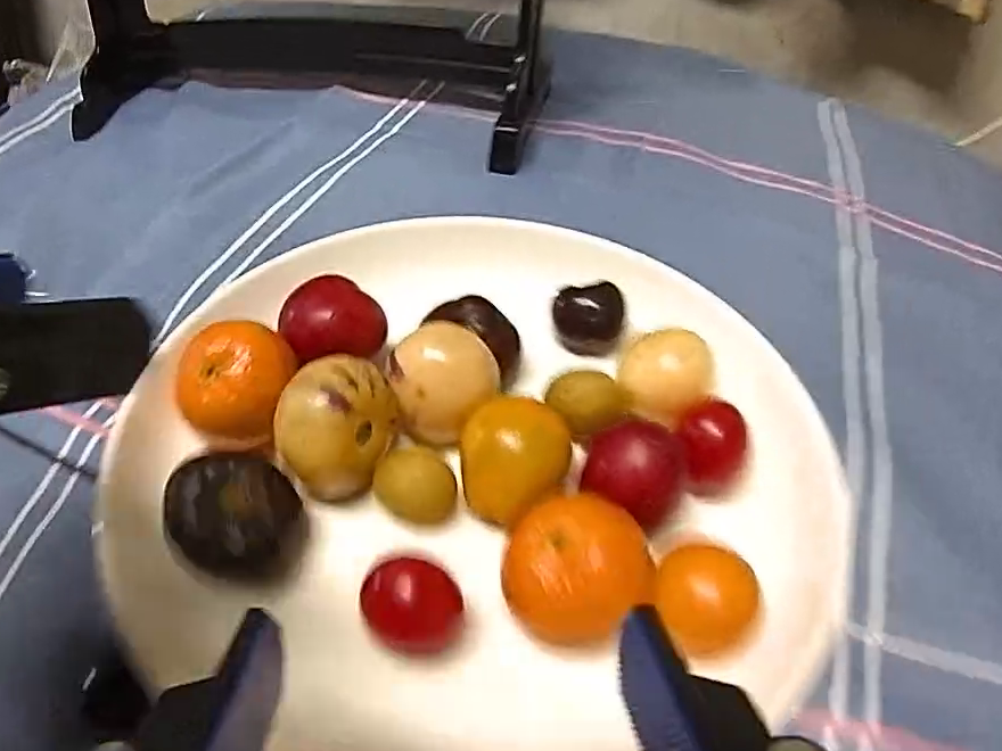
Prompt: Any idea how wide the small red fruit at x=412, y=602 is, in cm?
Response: 3.0 centimetres or so.

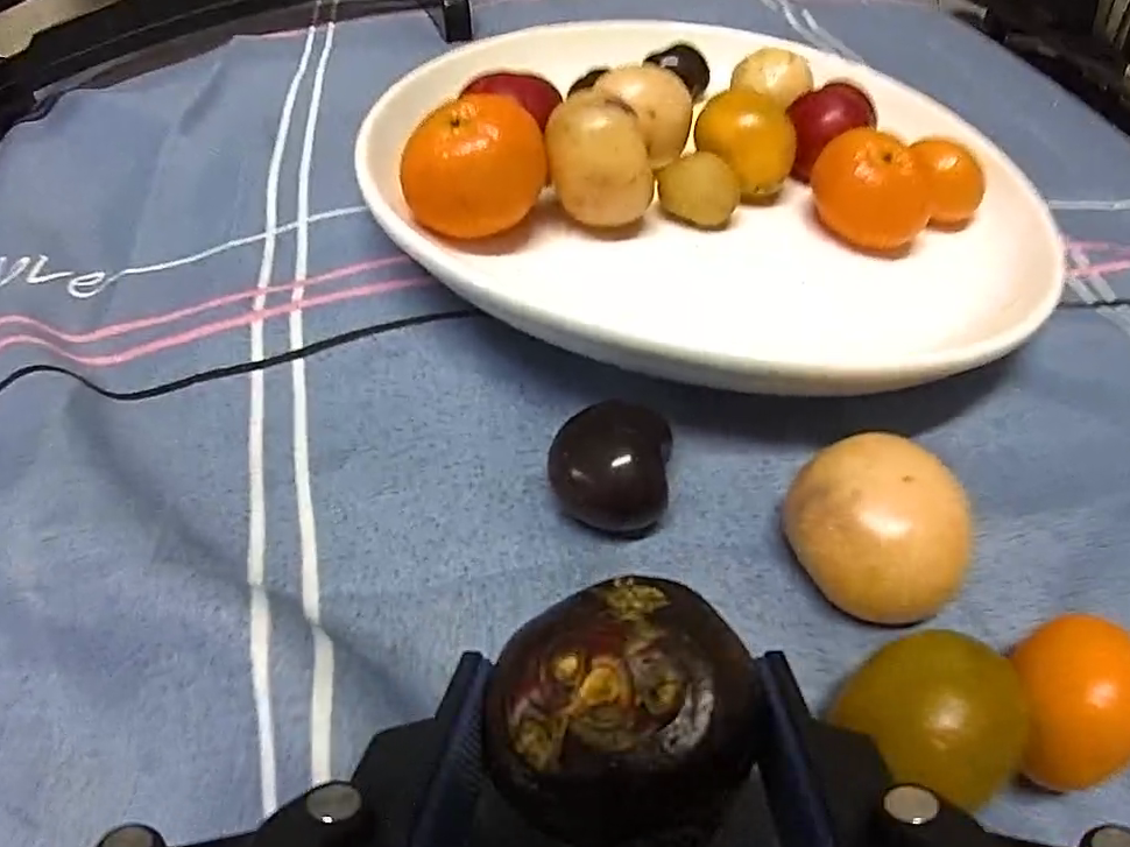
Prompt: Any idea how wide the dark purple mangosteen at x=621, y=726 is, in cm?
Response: 4.4 centimetres or so.

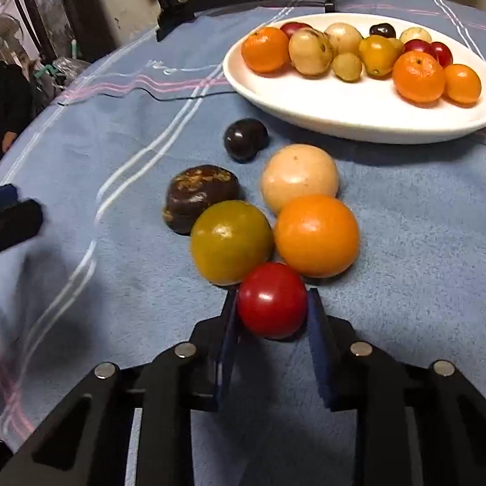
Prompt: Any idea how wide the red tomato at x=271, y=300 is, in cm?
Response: 2.8 centimetres or so.

